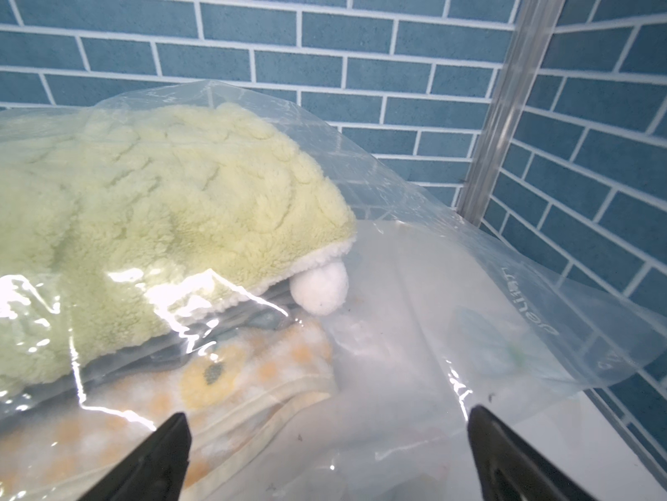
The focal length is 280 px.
Does the gap between the lens and the spot at (554, 249) exceed 50 centimeters? (Y/N)
Answer: N
Tell me the distance from the viewpoint to the spot at (331, 43). I need it in cm. Number only.
Answer: 35.8
how far behind the spot at (161, 207), depth-wise, is the spot at (287, 356) in cm? Number only.
Answer: 3.8
From the camera, how far is the spot at (578, 211) in cm? Number only.
Answer: 34.3
Let me know the depth of the spot at (369, 24). I need it in cm. Number only.
Answer: 35.1
How far away does the spot at (618, 446) sit from the point where this was shot in cm? Number only.
Answer: 21.4
